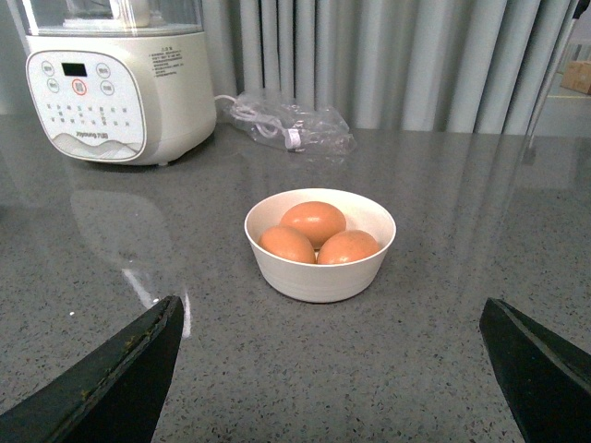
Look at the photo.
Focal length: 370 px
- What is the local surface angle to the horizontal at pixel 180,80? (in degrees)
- 86°
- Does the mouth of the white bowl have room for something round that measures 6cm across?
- Yes
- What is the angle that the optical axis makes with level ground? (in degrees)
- 30°
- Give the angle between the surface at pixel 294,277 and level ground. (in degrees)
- 75°
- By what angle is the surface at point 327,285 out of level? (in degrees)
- 76°
